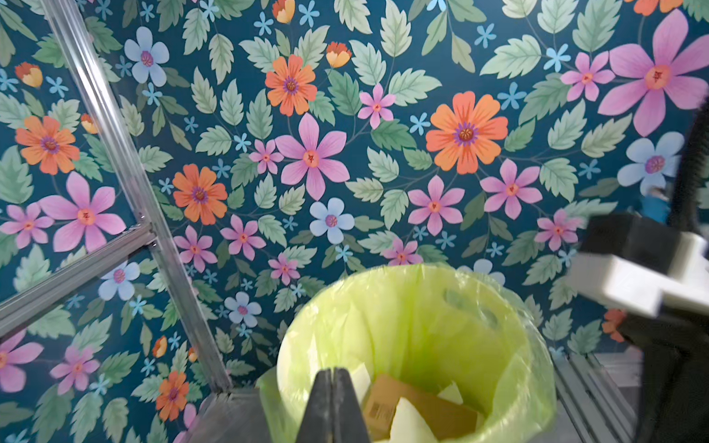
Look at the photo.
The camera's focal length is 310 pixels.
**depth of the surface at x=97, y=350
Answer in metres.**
0.489 m

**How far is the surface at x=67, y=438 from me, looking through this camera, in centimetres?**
43.5 cm

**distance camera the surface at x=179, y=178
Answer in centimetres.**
57.9 cm

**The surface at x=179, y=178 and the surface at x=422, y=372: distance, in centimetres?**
54.1 cm

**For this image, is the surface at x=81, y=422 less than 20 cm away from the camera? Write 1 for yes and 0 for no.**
0

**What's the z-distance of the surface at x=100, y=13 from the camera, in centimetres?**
49.6 cm

